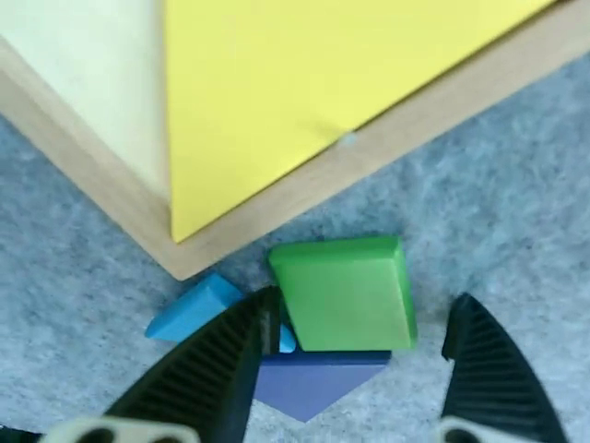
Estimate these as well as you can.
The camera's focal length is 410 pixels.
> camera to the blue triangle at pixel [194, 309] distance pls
About 0.120 metres
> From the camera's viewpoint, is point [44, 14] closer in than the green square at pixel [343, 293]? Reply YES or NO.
YES
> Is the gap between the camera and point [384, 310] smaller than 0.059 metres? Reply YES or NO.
NO
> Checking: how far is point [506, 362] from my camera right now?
About 0.090 metres
